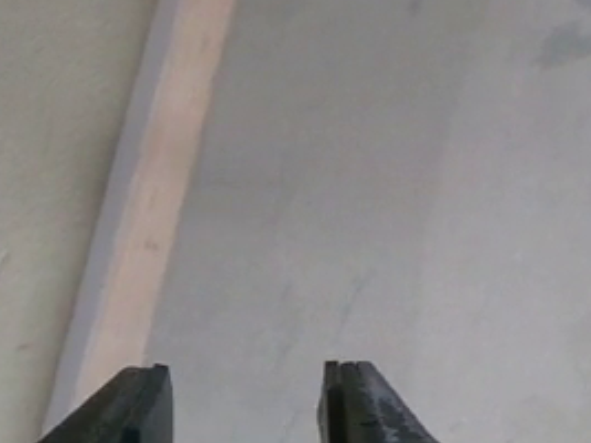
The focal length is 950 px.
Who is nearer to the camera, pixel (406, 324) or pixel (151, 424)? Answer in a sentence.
That's pixel (151, 424).
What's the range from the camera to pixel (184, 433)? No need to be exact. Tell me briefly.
Estimated at 27 centimetres.
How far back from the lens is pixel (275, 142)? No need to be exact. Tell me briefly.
Approximately 28 centimetres.
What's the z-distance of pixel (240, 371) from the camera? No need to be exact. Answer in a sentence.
I'd say 28 centimetres.
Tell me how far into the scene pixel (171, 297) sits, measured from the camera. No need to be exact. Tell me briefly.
Close to 27 centimetres.
